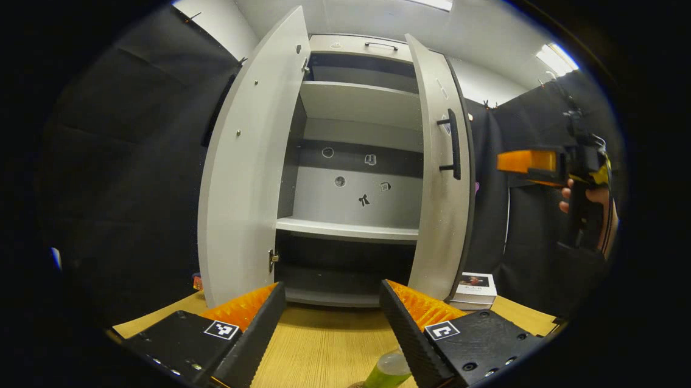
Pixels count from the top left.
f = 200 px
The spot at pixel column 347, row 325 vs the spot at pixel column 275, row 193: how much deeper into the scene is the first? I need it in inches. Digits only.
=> 2.4
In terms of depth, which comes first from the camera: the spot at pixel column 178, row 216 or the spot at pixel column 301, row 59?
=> spot at pixel column 301, row 59
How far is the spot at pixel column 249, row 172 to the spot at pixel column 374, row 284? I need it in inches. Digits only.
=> 19.1
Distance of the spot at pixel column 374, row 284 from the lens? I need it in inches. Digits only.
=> 20.2
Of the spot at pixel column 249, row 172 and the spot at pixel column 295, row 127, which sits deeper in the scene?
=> spot at pixel column 295, row 127
